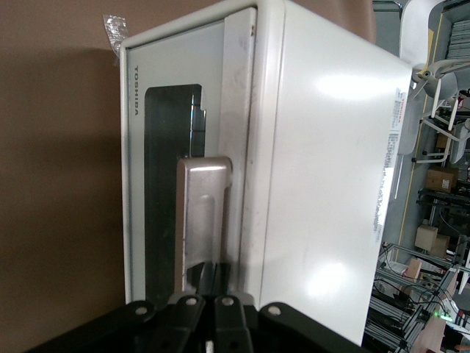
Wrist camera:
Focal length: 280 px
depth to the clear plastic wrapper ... 274 mm
